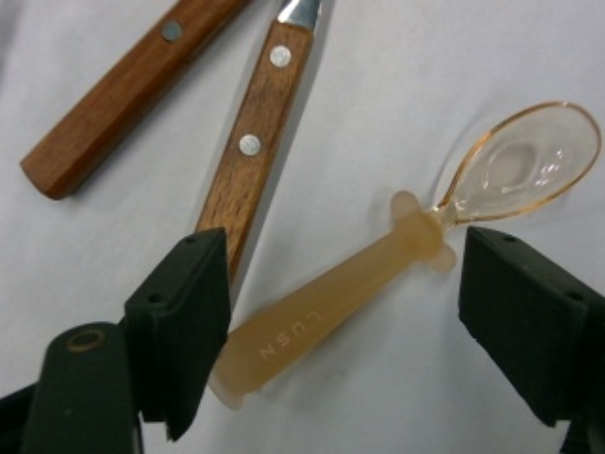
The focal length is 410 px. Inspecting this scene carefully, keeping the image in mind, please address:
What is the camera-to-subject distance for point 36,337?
0.435ft

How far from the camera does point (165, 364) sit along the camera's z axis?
6.6 centimetres

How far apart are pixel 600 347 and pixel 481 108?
8.5cm

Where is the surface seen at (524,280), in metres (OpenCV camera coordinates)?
(0.041, 0.010, 0.075)

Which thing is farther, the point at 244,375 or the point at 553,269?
the point at 244,375

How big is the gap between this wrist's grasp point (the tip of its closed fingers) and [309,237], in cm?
2.0

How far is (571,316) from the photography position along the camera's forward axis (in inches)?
2.53

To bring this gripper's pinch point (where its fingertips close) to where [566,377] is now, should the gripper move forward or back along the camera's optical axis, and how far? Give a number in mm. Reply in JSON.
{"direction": "back", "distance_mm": 47}

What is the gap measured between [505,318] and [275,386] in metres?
0.076

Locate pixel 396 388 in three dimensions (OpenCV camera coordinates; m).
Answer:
(0.029, 0.051, 0.127)

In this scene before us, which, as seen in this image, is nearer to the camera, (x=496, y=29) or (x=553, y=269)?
(x=553, y=269)

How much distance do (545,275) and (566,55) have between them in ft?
0.300

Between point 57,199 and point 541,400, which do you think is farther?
point 57,199

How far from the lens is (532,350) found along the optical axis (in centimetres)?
7.3

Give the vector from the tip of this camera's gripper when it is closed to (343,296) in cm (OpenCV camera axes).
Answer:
(0.0, 1.3, 1.0)

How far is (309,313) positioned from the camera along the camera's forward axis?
0.403 feet

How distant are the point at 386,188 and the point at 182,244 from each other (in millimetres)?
68

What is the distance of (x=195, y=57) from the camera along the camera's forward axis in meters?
0.128

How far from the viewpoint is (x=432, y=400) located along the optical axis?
0.416ft

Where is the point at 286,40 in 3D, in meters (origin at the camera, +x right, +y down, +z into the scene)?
(-0.005, -0.055, 0.120)

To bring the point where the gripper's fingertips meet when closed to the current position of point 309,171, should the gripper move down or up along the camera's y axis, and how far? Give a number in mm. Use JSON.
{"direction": "up", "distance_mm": 25}

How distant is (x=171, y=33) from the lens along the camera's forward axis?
12.3cm

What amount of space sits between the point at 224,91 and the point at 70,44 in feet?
0.171

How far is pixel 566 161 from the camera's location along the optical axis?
126 millimetres

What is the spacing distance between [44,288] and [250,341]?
7.0 centimetres
